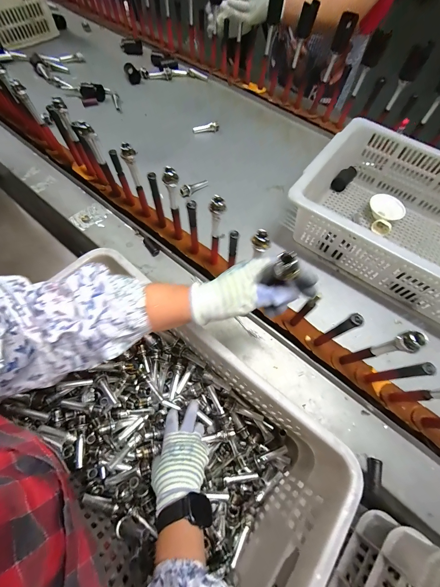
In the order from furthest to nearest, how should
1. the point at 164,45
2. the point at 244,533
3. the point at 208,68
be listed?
the point at 164,45 > the point at 208,68 > the point at 244,533

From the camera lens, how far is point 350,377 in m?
0.446

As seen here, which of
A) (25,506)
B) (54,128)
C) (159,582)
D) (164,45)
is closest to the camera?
(25,506)

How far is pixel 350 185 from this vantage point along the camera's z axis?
2.355 feet

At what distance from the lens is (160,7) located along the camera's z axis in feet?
3.363

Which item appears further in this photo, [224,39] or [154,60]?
[154,60]

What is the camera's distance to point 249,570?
1.226 ft

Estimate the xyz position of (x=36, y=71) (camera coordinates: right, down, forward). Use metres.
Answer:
(-0.717, -0.865, 0.959)

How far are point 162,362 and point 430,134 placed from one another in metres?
0.931

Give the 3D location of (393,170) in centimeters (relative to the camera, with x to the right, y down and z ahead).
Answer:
(47.4, -33.5, 66.9)

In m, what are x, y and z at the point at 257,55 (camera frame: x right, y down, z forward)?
(0.132, -0.847, 0.873)

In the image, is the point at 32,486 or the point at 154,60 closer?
the point at 32,486

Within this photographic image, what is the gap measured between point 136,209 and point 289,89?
0.751 m

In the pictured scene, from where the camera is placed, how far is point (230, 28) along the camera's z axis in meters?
0.860

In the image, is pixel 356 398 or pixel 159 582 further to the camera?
pixel 356 398

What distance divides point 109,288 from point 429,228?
0.835 meters

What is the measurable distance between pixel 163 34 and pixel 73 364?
1.462m

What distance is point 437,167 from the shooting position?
0.613m

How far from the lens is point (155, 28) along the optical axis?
1110 mm

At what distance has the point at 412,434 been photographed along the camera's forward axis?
1.437 feet

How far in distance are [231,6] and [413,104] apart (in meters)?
0.635

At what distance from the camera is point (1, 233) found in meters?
1.025

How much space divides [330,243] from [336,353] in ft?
0.792
